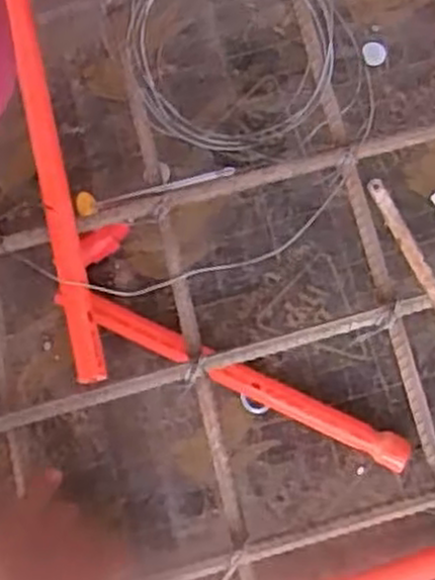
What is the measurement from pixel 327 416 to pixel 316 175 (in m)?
0.197

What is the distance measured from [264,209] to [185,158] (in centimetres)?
8.4

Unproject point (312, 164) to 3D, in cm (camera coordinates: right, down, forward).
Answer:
(7.5, -10.1, 60.6)

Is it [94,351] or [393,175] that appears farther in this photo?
[393,175]

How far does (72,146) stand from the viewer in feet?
2.295

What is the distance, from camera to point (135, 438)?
2.152 ft

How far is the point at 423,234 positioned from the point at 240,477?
253mm

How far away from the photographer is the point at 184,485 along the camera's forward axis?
645 mm

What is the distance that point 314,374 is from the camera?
64.7cm

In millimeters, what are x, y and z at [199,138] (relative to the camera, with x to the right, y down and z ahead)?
(-14, -126, 639)

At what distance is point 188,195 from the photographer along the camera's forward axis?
0.615 metres

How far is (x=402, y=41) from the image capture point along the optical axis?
683 millimetres

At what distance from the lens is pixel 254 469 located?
2.102ft

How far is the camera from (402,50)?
2.222 ft

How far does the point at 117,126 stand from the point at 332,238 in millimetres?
218

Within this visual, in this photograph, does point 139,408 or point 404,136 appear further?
point 139,408

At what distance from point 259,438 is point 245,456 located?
0.018 m

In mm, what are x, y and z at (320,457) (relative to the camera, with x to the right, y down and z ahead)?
(84, 133, 637)

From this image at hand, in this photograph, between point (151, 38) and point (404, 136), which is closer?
point (404, 136)

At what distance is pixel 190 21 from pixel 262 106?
0.349 feet

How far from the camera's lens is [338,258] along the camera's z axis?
65.5 cm
